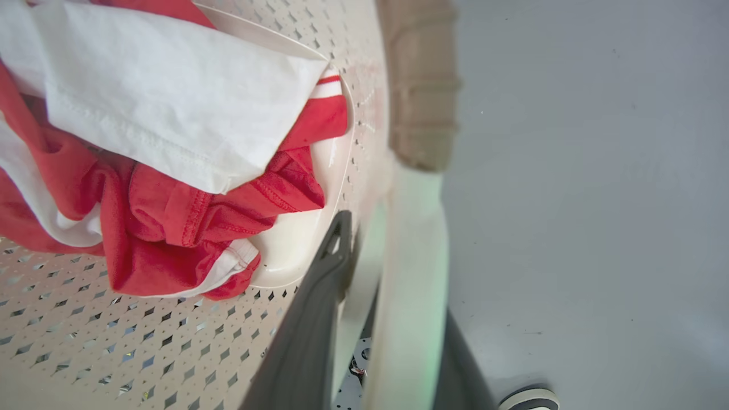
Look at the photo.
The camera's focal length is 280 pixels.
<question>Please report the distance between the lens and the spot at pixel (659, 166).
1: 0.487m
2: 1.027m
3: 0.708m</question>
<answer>1</answer>
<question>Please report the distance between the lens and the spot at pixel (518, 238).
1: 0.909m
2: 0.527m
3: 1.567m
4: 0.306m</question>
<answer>2</answer>
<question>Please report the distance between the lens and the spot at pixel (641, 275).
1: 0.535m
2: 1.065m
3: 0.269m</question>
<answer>1</answer>
